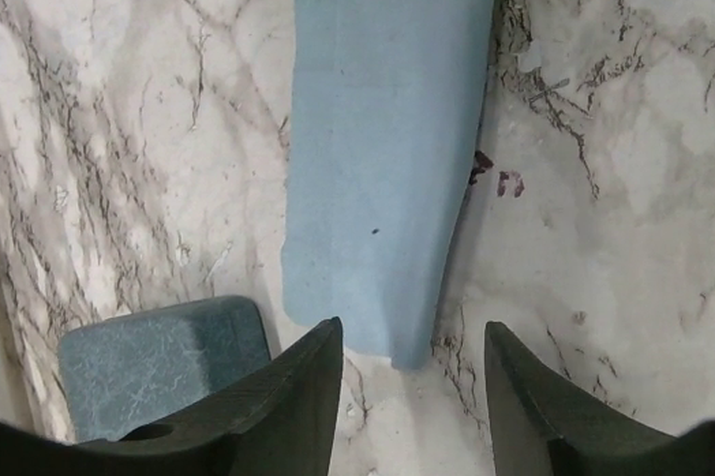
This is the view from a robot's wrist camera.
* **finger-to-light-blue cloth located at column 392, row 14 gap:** 0.099 meters.
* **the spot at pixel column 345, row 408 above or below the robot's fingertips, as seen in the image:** Below.
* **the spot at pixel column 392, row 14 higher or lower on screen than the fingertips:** Higher.
